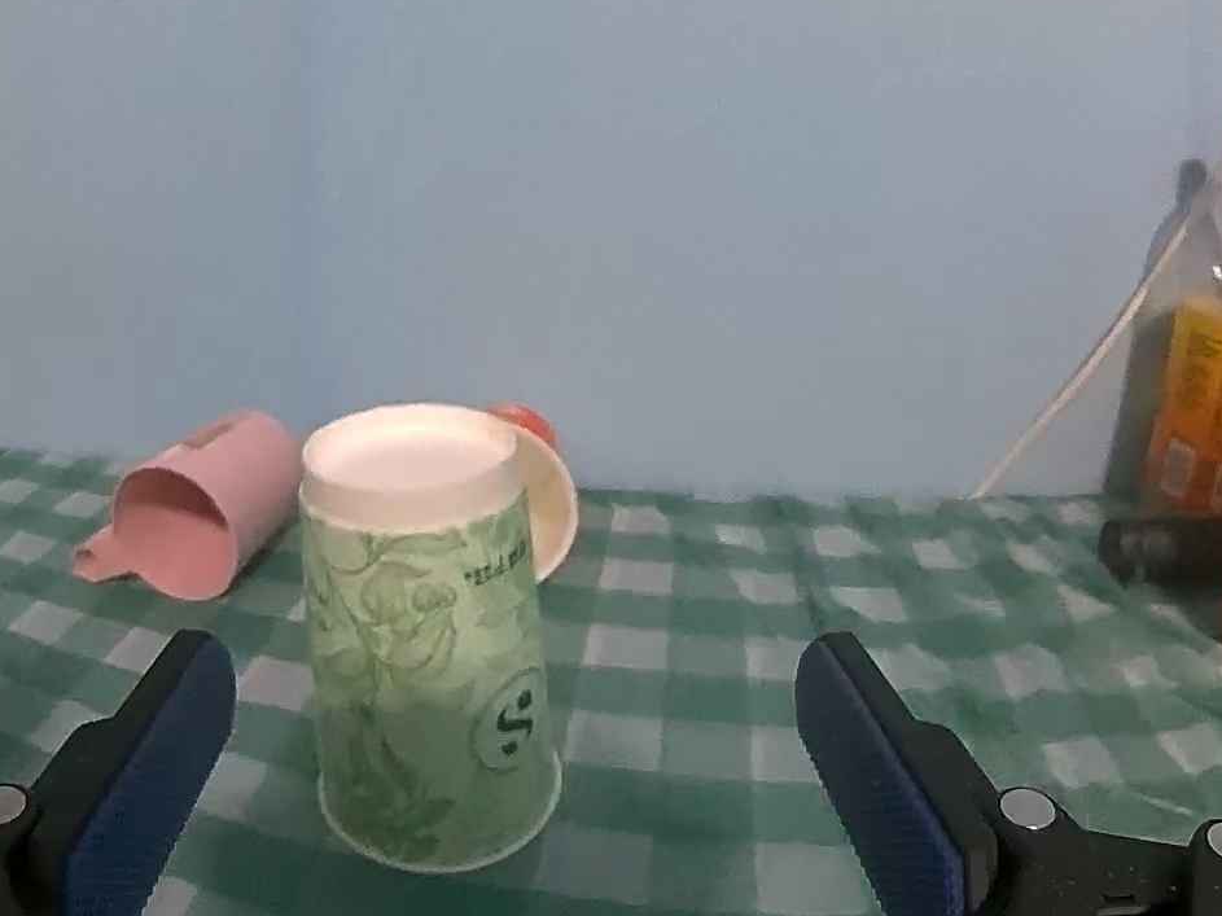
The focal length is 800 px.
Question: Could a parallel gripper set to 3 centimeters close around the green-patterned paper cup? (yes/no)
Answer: no

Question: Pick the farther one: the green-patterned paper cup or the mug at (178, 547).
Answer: the mug

